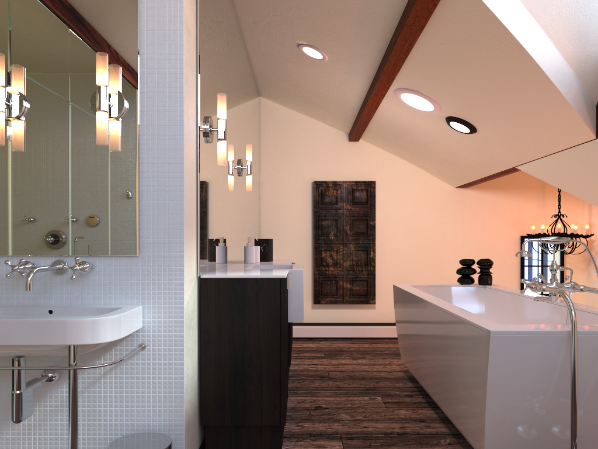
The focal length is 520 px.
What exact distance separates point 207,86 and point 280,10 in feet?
3.58

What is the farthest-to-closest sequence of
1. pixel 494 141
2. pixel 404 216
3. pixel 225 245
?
pixel 404 216
pixel 494 141
pixel 225 245

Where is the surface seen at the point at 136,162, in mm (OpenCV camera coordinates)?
(-612, -312, 1946)

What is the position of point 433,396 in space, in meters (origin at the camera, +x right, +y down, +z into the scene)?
(0.77, 0.87, 2.99)

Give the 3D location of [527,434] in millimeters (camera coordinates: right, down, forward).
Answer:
(935, 771, 2116)

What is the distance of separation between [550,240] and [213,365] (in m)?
1.55

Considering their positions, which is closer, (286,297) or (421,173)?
(286,297)

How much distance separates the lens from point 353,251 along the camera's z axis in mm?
5365

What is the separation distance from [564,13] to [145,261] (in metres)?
2.22

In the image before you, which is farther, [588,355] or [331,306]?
[331,306]

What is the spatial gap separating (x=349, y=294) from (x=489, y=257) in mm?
1514

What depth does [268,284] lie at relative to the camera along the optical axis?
2.21 meters

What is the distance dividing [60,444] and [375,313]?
3.85 meters

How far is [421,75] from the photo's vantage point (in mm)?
3202

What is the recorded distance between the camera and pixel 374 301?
5.38 metres

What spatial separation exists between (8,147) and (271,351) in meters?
1.31

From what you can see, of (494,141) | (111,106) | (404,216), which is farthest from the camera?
(404,216)

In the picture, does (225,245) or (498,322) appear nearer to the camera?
(225,245)

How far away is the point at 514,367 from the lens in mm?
2010

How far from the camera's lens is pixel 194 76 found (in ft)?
7.10

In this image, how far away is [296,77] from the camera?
431 centimetres

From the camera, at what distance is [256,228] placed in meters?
5.00

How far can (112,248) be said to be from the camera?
76.5 inches
